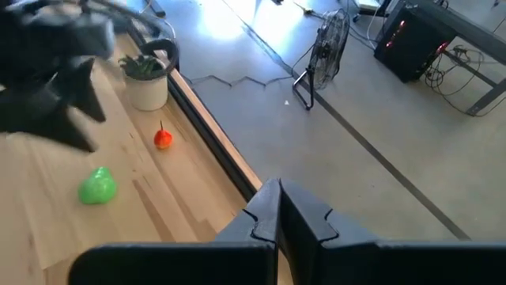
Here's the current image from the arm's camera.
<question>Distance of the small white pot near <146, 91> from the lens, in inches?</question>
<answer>18.2 inches</answer>
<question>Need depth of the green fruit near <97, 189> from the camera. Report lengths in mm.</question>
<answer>366 millimetres</answer>
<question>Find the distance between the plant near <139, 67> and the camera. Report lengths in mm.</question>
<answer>458 millimetres</answer>
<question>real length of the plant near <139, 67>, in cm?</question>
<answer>6.7 centimetres</answer>
